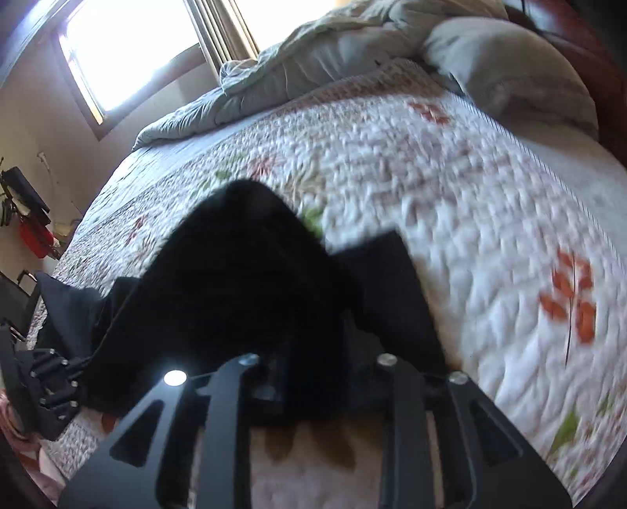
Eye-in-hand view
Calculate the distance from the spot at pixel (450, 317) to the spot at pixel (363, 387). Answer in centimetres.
about 8.6 centimetres
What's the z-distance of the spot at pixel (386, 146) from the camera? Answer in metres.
about 0.240 metres
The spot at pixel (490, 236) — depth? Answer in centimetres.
about 14.2 centimetres
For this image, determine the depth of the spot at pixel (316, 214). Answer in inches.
about 8.2 inches
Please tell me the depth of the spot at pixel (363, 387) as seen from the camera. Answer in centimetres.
about 6.8 centimetres
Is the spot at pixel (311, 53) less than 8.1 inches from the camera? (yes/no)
no
